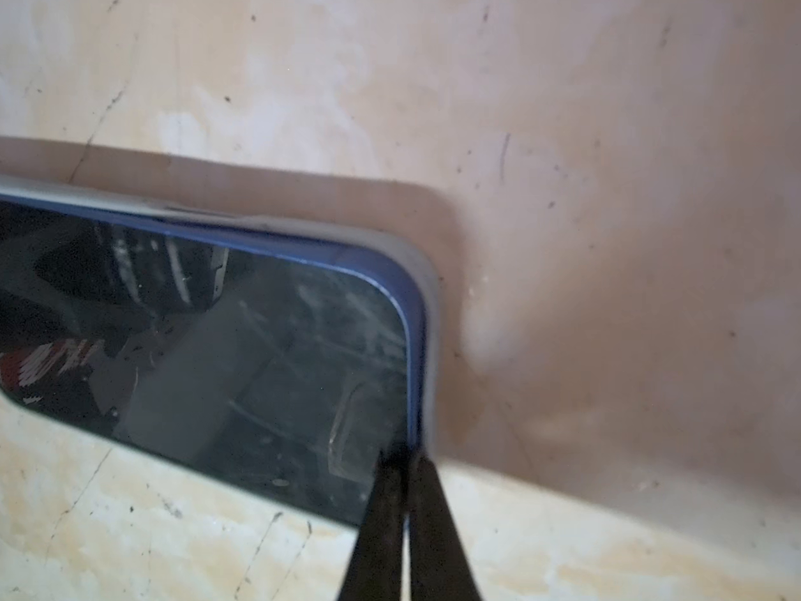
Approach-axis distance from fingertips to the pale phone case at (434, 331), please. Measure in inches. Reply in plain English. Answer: It's 0.4 inches.
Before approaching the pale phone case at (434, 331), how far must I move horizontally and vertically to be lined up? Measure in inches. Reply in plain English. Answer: Shift it 0.3 inches right and 1.4 inches up.
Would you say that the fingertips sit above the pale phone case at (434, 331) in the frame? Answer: No.
